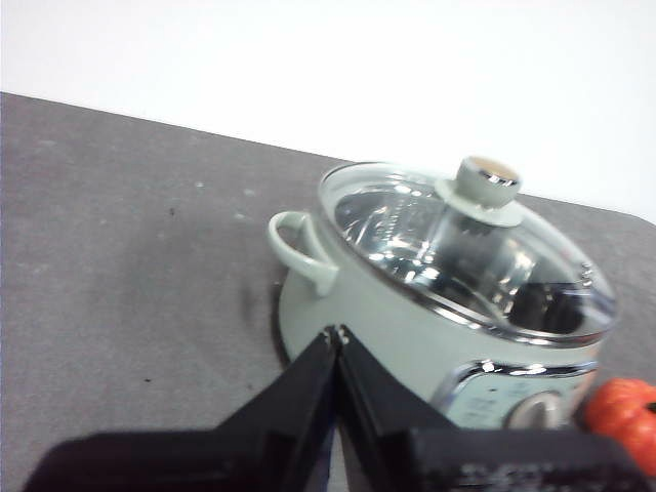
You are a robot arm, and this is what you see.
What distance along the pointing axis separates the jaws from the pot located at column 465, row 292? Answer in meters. about 0.296 meters
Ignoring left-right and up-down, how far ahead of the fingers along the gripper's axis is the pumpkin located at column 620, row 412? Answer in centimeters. about 20.3 centimeters
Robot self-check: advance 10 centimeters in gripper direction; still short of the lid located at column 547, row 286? yes
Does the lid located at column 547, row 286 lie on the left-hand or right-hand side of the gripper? right
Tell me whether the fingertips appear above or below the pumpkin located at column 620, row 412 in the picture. above
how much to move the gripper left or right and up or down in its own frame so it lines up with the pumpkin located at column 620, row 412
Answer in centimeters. right by 23.9 centimeters / down by 19.6 centimeters
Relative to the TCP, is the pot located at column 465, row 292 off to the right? yes
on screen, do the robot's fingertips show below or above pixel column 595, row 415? above
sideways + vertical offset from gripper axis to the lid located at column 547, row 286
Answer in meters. right by 0.181 meters / down by 0.100 meters
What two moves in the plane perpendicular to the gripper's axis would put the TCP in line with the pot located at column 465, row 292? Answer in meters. right by 0.127 meters / down by 0.130 meters
